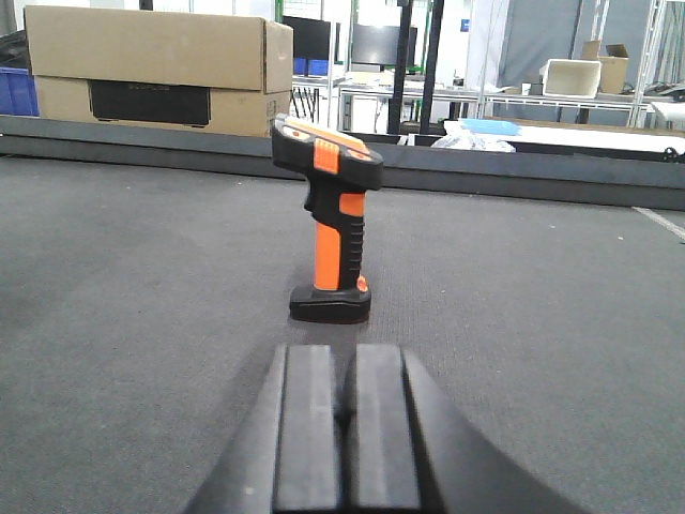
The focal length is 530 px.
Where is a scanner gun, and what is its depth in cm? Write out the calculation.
Position in the image: (330, 221)
Endpoints: (327, 130), (327, 322)
Size in pixels = 322 - 130 = 192 px
Physical size ≈ 17.7 cm
Depth = focal length · physical size / size in pixels = 530 · 17.7 / 192 = 48.9 cm
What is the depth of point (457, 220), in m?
0.835
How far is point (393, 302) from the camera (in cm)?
54.6
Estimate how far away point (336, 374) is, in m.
0.418
